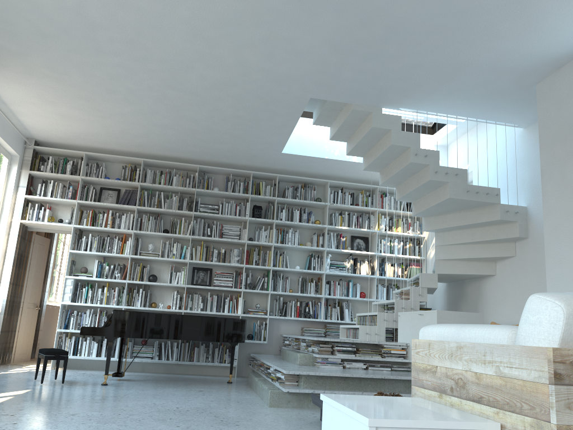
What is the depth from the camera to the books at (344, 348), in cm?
564.4
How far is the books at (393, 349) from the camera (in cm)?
575.0
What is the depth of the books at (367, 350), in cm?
570.5
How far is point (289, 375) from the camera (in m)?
4.989
